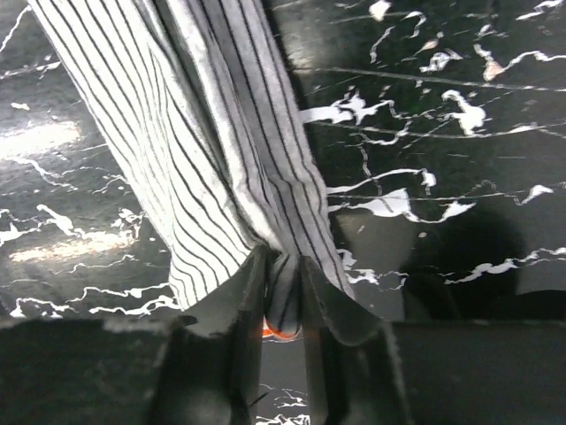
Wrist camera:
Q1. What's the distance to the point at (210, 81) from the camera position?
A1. ~12.3 cm

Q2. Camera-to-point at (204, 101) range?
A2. ~13.0 cm

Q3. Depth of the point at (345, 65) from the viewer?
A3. ~13.6 cm

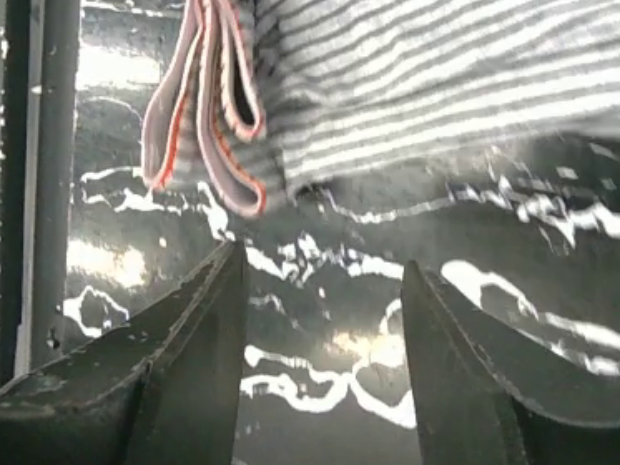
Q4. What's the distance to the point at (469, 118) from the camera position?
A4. ~19.3 cm

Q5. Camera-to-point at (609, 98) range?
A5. ~17.2 cm

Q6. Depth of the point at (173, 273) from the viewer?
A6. ~27.5 cm

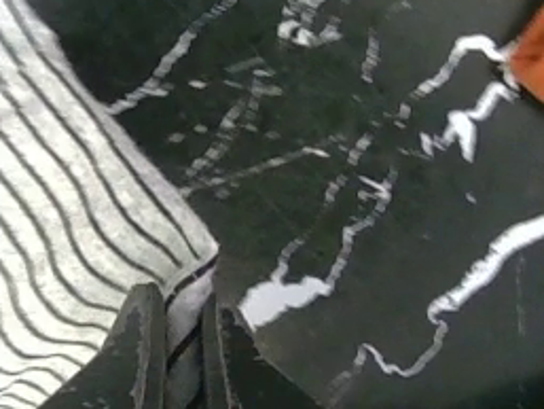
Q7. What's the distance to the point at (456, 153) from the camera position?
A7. ~23.5 cm

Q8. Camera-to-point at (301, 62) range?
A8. ~22.1 cm

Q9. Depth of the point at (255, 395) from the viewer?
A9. ~9.6 cm

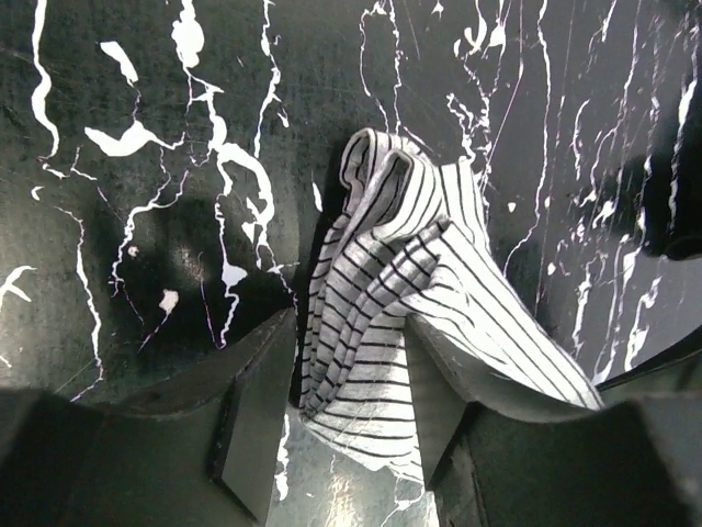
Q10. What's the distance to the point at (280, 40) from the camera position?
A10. ~13.4 cm

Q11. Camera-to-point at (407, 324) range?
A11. ~13.7 cm

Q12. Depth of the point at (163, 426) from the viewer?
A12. ~4.9 cm

